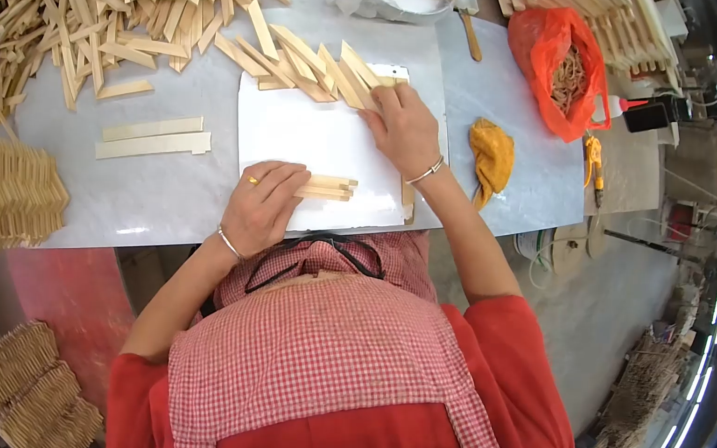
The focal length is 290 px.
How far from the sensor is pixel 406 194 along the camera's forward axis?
0.391m

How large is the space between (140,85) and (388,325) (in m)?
0.426

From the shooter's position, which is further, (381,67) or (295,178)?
(381,67)

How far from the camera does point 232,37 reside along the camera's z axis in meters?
0.296

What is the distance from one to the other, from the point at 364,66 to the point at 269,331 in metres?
0.326

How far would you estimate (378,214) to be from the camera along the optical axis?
1.281 feet

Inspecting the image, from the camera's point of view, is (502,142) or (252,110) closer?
(252,110)

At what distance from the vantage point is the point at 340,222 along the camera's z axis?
0.381 m

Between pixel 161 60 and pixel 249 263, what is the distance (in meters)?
0.316

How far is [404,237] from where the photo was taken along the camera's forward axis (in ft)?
1.487

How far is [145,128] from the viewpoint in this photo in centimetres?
28.9

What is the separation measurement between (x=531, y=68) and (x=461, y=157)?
229 millimetres

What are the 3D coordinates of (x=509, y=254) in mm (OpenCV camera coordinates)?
(716, 143, 1217)

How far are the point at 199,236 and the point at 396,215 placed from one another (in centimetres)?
27.1

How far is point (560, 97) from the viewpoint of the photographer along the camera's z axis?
42.8 centimetres

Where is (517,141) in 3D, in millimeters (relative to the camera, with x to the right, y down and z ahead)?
(283, -142, 434)

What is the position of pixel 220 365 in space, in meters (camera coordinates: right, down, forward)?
(-0.099, 0.106, 0.176)

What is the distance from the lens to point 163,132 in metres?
0.298

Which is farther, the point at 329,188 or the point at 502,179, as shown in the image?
the point at 502,179

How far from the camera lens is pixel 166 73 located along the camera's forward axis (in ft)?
0.931

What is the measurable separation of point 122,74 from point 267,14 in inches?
8.94
